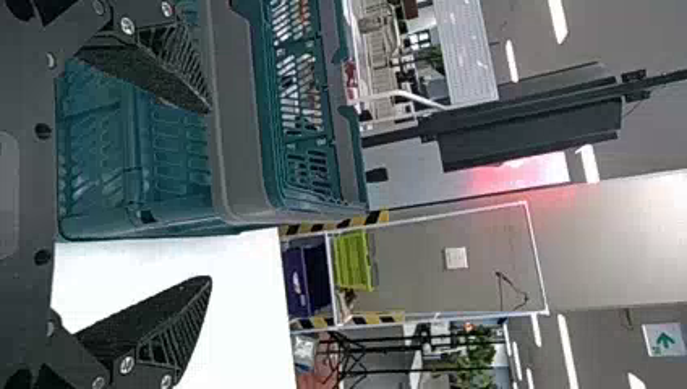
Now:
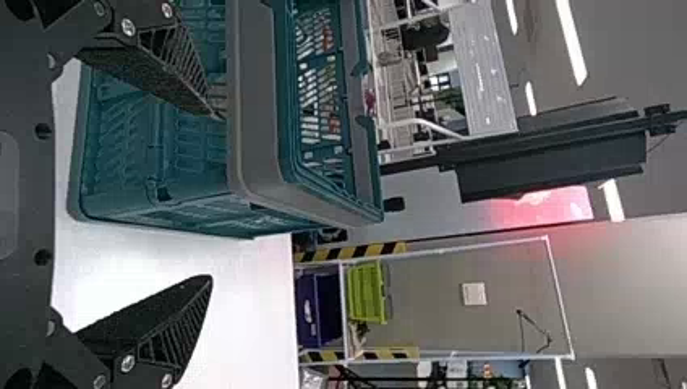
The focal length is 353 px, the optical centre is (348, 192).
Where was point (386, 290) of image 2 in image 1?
[371, 259]
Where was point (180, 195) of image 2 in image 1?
[164, 218]
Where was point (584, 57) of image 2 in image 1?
[565, 13]
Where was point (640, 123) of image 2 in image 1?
[617, 90]
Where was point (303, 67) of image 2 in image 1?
[281, 53]
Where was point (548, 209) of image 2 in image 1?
[527, 174]
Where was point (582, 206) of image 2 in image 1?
[559, 169]
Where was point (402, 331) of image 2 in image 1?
[388, 297]
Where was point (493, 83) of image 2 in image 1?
[474, 50]
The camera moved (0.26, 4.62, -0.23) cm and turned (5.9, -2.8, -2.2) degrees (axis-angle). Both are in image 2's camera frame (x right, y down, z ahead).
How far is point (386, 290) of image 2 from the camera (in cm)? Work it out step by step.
In image 1: (371, 259)
Lens distortion: small
With the camera's turn undone = (371, 259) rotated by (-5.9, 2.8, 2.2) degrees = (386, 299)
Disparity in y = 299 - 290 = 9 px, too small to triangulate
Estimated depth ≈ 208.4 cm
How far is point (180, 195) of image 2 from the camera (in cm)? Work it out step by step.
In image 1: (164, 218)
Lens distortion: small
With the camera's turn undone = (164, 218) rotated by (-5.9, 2.8, 2.2) degrees = (182, 247)
Disparity in y = 247 - 195 = 52 px
Pixels from centre = 247 - 192 = 55 px
Depth = (focal length · move down - pixels from centre · move ahead) / disparity = (353 · 4.62 - 55 · (-0.23)) / 52 = (1630.86 - (-12.65)) / 52 = 1643.51 / 52 = 31.6 cm
